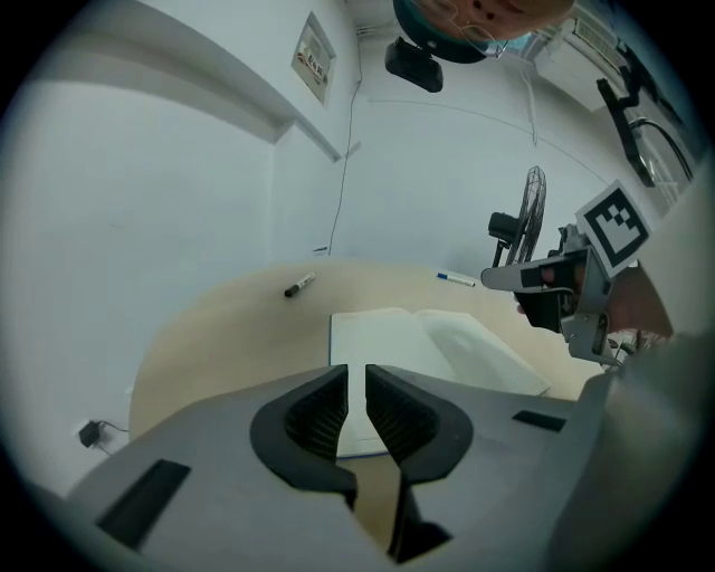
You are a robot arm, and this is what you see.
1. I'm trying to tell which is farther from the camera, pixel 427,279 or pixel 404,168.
pixel 404,168
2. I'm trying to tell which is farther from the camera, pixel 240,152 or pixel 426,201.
pixel 426,201
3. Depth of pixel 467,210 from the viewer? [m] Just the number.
1.30
